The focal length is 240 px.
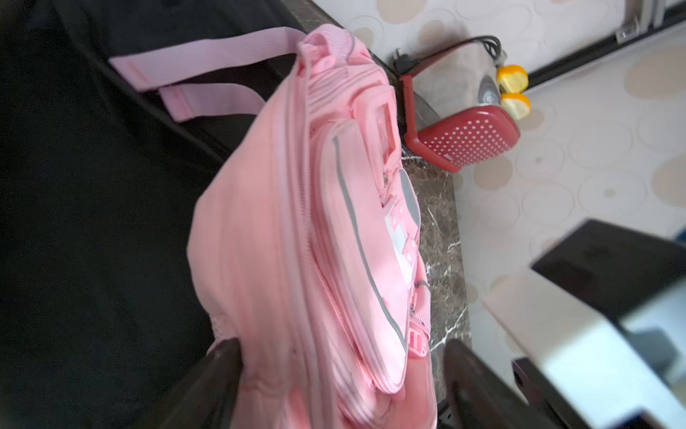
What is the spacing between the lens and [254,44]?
0.250 meters

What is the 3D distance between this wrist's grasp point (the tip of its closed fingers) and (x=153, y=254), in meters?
0.162

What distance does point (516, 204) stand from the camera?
26.71 inches

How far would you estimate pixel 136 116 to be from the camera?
0.600ft

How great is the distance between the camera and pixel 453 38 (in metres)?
0.556

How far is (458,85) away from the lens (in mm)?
487

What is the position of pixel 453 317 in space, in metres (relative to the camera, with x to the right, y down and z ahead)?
(0.289, 0.248, 0.613)

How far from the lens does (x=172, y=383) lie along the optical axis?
16.2cm

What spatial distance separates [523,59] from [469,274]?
1.869ft

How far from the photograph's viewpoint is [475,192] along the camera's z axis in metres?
0.753

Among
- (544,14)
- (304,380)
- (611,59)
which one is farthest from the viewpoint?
(611,59)

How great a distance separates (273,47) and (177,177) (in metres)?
0.166

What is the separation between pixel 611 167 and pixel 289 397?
0.819 meters

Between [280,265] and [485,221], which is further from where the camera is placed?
[485,221]

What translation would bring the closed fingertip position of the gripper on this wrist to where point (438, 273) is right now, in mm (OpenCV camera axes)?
(241, 87, 497)

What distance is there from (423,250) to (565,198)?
1.307ft

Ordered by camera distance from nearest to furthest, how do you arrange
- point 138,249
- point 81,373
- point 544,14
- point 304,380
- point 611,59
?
point 304,380 → point 81,373 → point 138,249 → point 544,14 → point 611,59

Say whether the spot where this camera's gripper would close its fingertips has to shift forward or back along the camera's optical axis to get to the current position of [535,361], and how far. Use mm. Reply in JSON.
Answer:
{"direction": "back", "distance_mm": 37}

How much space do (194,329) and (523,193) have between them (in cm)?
80.1

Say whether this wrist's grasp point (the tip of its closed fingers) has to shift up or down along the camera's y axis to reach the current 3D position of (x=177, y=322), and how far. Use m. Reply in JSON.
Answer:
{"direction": "down", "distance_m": 0.024}

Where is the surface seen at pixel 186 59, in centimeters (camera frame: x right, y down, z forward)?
(-13.5, -12.6, 20.9)

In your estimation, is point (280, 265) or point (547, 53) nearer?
point (280, 265)

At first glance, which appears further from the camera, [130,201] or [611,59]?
[611,59]

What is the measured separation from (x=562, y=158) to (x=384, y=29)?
0.544 m

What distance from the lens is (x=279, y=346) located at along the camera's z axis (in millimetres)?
88

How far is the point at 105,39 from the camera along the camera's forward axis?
6.77 inches

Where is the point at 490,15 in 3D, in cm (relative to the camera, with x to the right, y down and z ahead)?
(31.7, -39.4, 50.8)
